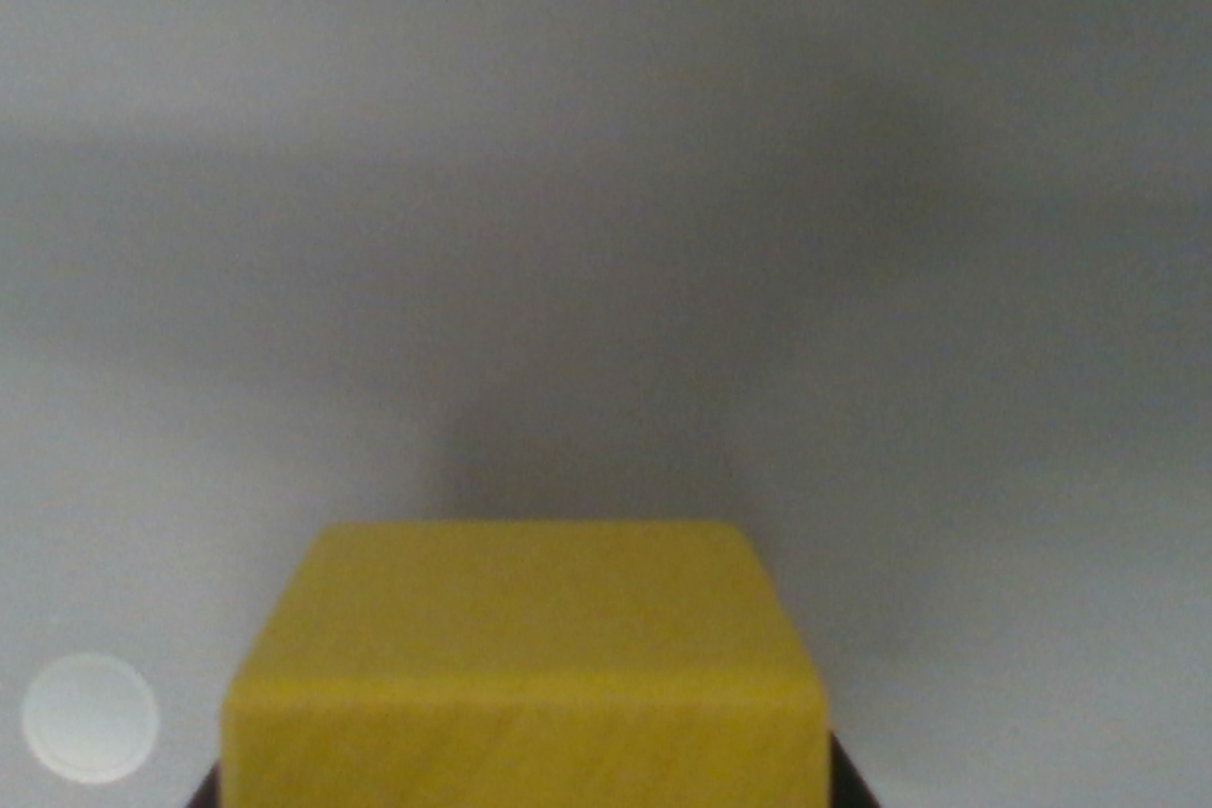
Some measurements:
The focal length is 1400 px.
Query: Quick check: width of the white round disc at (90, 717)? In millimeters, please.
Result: about 15 mm
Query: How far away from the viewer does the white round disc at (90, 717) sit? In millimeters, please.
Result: about 163 mm
